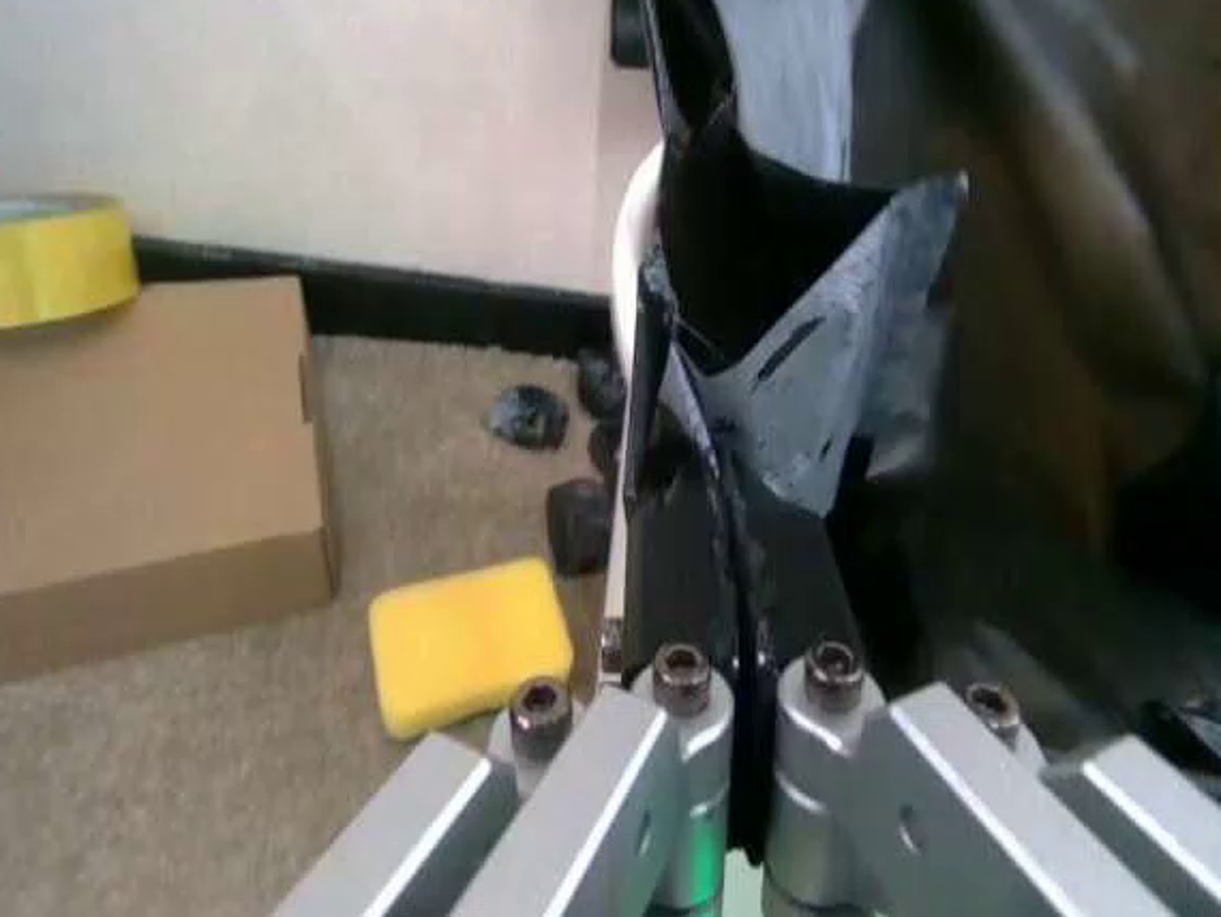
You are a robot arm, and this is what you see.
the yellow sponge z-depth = 417 millimeters.
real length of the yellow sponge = 114 millimeters.
